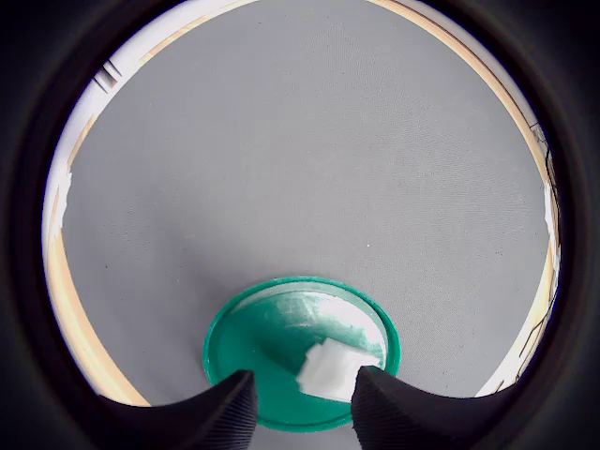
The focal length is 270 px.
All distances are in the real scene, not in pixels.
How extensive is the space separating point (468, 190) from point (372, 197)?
58 millimetres

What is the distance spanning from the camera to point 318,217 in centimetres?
10.6

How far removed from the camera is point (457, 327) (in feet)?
0.337

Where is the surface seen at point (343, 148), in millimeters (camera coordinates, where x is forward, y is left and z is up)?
(109, -17, 36)

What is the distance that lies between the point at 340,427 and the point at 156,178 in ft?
0.533

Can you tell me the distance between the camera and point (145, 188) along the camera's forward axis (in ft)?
0.349

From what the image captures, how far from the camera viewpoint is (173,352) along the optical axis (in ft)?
0.329

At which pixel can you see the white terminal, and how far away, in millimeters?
[330,370], 96 millimeters

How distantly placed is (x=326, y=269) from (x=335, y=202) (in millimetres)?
27

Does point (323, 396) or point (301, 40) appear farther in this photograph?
point (301, 40)

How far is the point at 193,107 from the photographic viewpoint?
110 mm

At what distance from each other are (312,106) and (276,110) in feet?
0.056

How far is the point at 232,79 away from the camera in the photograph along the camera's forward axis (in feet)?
0.366

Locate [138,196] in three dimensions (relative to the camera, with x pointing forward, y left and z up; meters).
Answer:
(0.106, 0.083, 0.018)

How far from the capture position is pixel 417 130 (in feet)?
0.362

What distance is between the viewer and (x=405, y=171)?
0.108 meters
